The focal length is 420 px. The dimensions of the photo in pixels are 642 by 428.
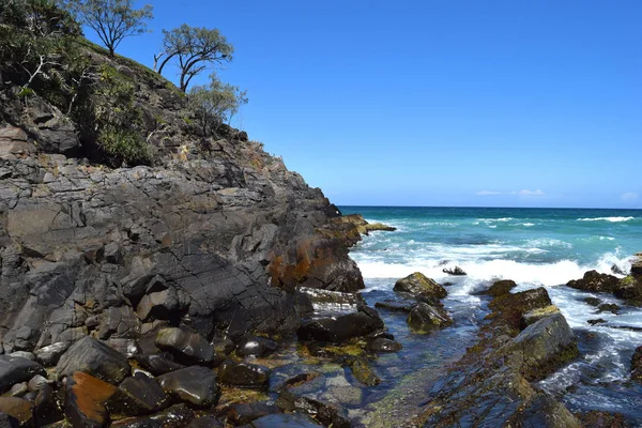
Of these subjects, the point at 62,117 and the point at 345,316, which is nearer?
the point at 345,316

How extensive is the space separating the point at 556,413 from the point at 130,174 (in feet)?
77.9

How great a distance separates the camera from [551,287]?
82.2 feet

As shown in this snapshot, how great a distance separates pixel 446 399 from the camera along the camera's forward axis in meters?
10.3

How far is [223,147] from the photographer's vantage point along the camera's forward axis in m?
47.6

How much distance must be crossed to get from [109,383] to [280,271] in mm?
11106

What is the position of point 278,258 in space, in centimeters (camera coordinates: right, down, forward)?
(-215, 226, 2147)

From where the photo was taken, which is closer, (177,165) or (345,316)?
(345,316)

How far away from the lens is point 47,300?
1415 centimetres

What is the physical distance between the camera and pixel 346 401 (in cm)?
1074

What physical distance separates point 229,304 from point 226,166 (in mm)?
26425

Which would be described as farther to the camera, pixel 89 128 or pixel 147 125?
pixel 147 125

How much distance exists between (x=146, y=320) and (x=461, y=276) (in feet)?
67.1

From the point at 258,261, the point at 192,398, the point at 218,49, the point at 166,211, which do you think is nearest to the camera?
the point at 192,398

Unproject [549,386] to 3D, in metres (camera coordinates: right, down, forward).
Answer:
(5.92, 4.48, 10.94)

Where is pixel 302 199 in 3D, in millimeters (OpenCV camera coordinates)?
(-2335, -1801, 52625)

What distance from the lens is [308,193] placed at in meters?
57.1

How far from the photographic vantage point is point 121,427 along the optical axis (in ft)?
30.0

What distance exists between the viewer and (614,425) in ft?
29.1

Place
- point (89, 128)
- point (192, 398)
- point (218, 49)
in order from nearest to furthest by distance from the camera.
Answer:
point (192, 398), point (89, 128), point (218, 49)

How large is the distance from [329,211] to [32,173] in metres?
40.9

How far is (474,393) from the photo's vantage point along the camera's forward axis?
10.2 metres

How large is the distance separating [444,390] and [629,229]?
64156 mm
